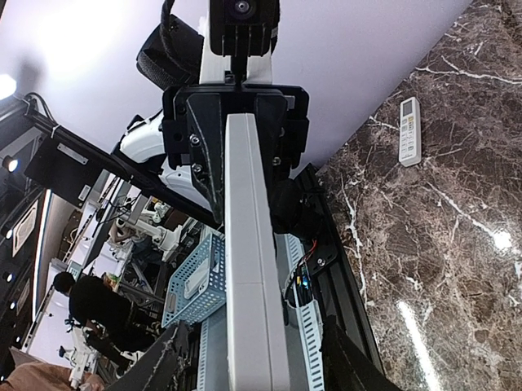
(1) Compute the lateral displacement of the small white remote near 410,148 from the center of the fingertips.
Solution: right: 257 mm
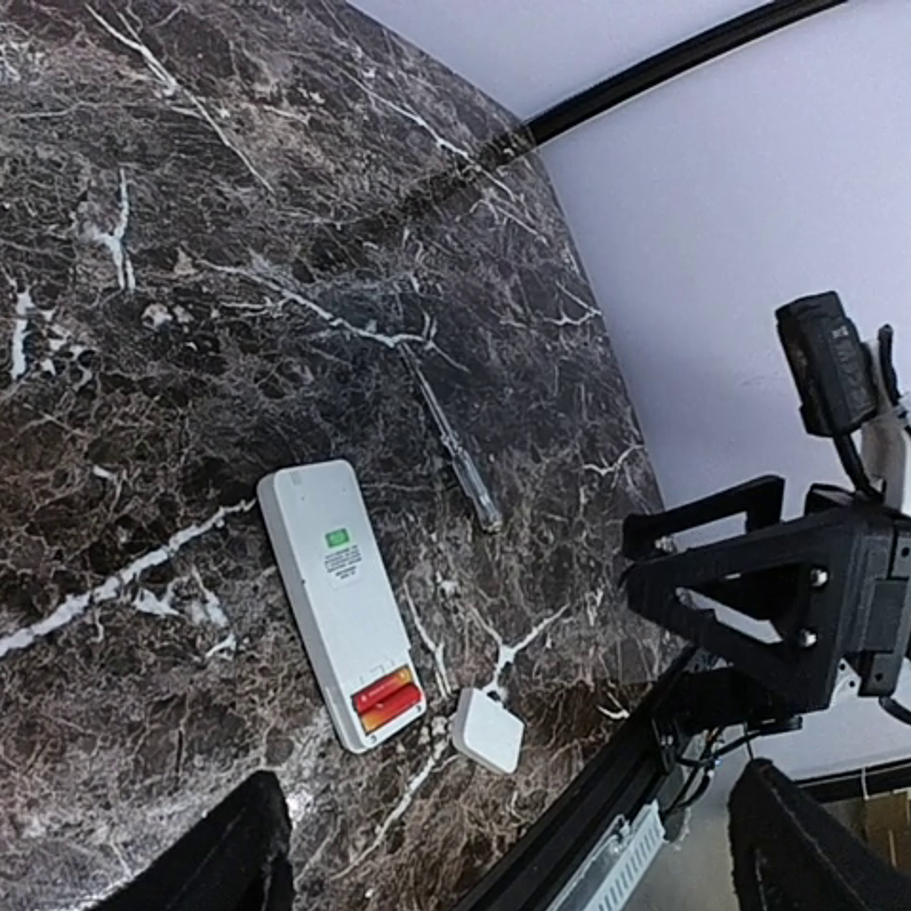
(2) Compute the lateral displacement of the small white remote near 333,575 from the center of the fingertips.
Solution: left: 79 mm
